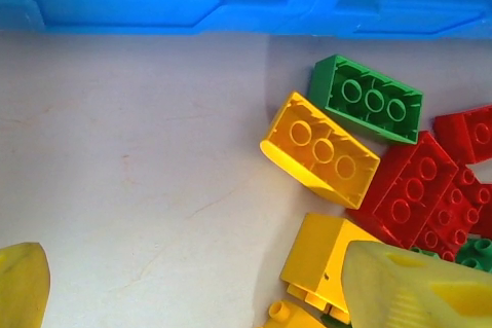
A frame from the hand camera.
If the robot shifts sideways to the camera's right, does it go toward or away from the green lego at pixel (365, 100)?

toward

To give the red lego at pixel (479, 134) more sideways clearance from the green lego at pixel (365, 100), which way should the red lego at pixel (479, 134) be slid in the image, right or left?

right

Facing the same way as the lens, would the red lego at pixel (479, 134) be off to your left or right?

right

